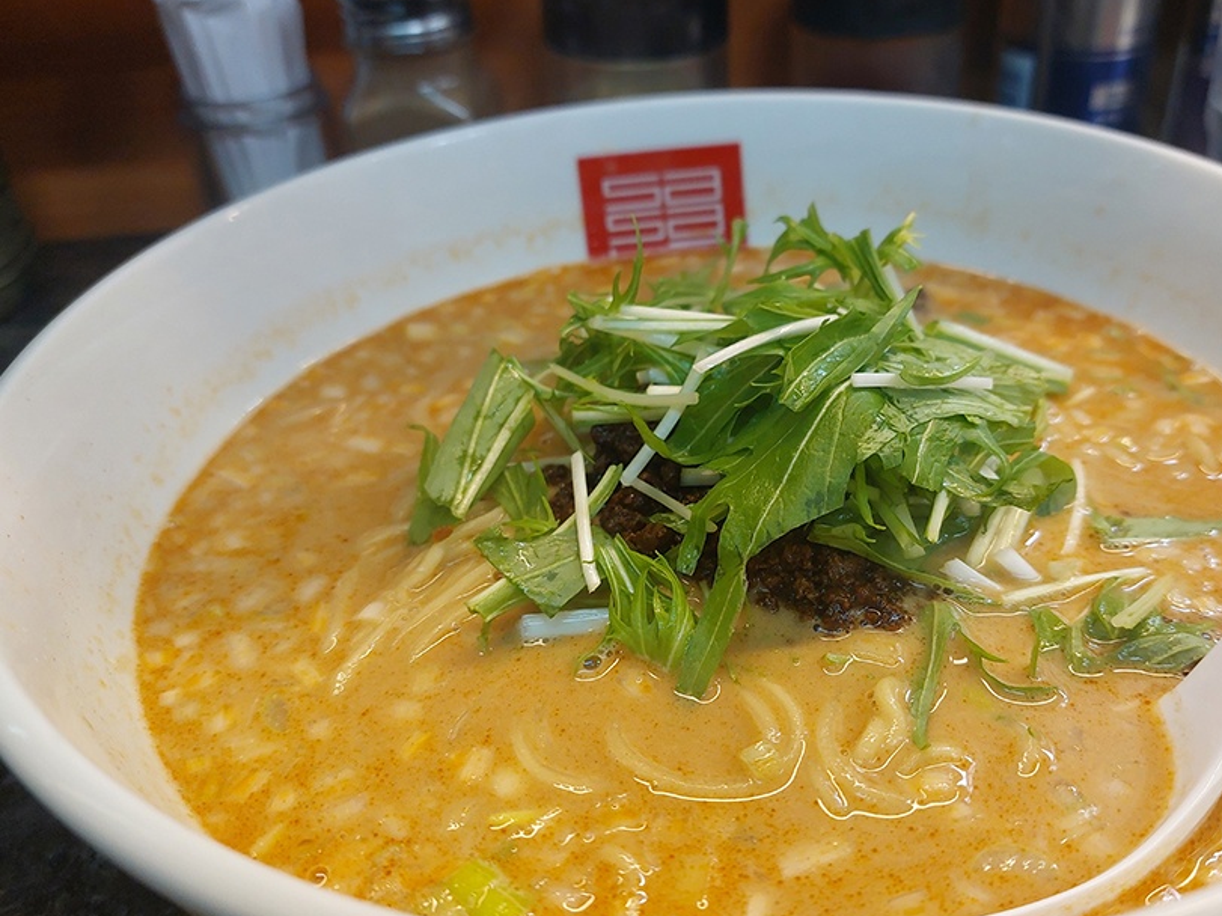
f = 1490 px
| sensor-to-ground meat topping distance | 0.209 meters |
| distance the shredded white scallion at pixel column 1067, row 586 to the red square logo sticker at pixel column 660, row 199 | 0.128 meters |
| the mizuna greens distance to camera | 0.204 meters |
